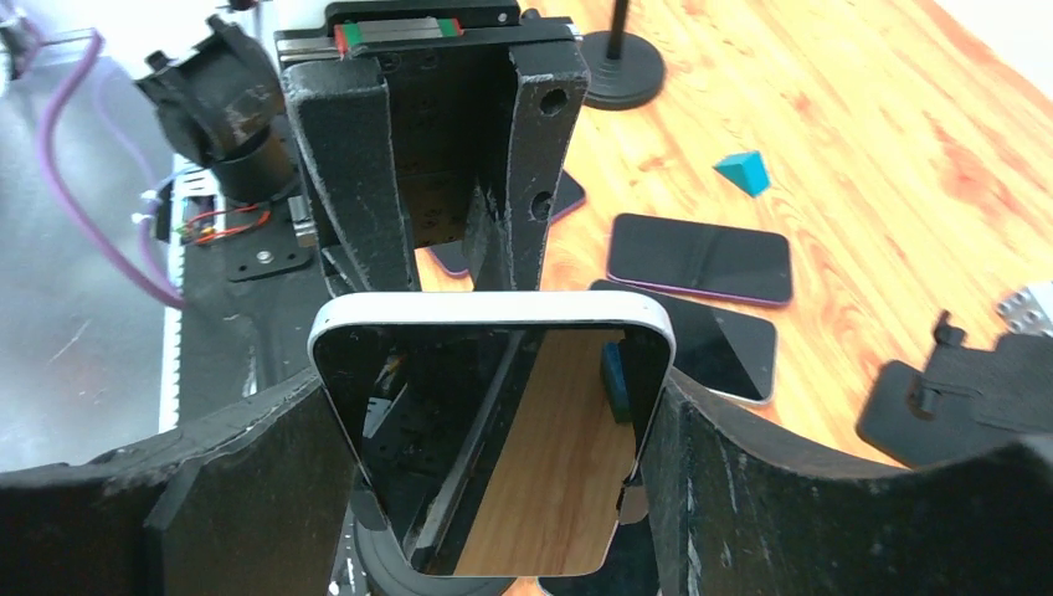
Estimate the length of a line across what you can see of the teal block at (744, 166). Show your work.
Physical size: about 4.5 cm
Edges: (730, 155), (769, 186)
Size in pixels = sqrt((769 - 730)^2 + (186 - 155)^2) = 50 px
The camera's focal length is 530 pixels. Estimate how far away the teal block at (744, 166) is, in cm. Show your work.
Depth = focal length * physical size / size in pixels = 530 * 4.5 / 50 = 47.7 cm
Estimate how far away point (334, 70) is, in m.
0.118
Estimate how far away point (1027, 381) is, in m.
0.291
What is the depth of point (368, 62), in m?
0.121
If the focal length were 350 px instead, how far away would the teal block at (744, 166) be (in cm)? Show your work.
Depth = focal length * physical size / size in pixels = 350 * 4.5 / 50 = 31.5 cm
